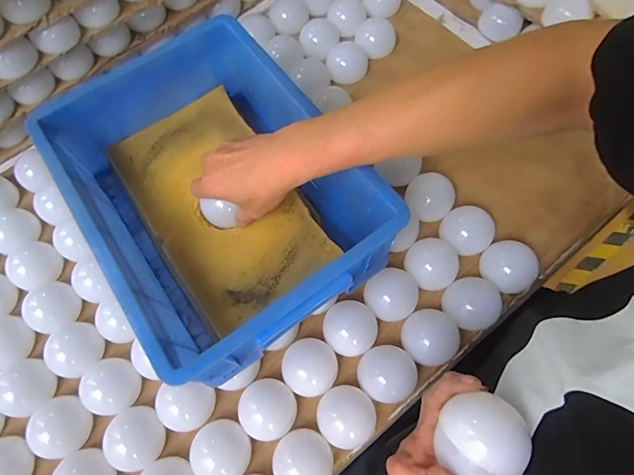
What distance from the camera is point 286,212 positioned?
0.46 metres

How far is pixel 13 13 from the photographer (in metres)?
0.50

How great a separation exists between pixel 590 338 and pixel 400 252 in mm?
234

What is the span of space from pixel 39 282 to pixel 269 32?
0.51 metres

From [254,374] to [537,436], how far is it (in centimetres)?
29.0

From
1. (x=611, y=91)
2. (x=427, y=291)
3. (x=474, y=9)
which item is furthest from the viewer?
(x=474, y=9)

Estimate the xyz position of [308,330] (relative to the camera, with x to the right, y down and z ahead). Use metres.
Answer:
(-0.011, 0.114, 0.480)

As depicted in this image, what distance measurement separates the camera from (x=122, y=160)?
486 millimetres

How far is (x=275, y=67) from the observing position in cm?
43.6

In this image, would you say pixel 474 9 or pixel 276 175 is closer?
pixel 276 175

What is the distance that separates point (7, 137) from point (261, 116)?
41.3cm

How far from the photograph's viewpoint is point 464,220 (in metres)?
0.51

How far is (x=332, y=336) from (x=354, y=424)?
0.320 feet

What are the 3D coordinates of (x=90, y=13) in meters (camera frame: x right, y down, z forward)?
(-0.322, -0.318, 0.554)

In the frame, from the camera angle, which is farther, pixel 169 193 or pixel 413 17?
pixel 413 17

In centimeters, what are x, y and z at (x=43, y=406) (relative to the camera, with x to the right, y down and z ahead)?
(-31.8, 19.7, 44.0)

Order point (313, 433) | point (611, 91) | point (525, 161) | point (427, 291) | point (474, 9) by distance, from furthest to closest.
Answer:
point (474, 9), point (525, 161), point (427, 291), point (313, 433), point (611, 91)

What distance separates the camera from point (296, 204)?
46.3 cm

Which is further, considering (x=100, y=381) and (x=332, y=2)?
(x=332, y=2)

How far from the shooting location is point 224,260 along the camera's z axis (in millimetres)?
441

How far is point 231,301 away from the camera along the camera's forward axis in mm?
413

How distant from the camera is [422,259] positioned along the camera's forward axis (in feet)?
1.63

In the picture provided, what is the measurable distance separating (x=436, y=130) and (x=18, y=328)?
54.0 cm
